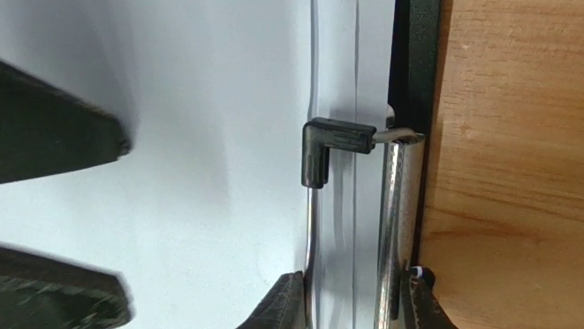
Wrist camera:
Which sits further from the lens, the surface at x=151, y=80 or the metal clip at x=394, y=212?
surface at x=151, y=80
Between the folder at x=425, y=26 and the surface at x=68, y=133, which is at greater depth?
surface at x=68, y=133
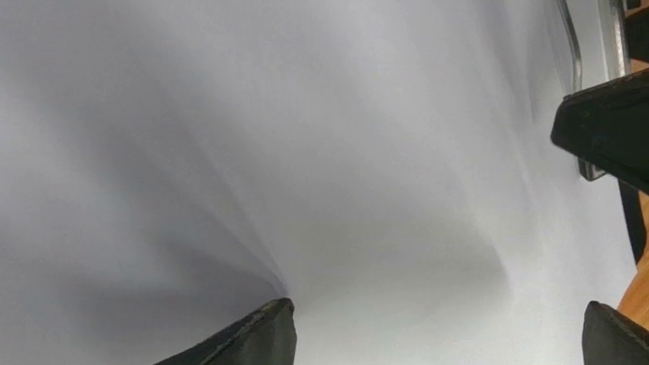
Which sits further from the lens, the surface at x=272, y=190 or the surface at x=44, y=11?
surface at x=272, y=190
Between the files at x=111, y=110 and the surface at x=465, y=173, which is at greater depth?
surface at x=465, y=173
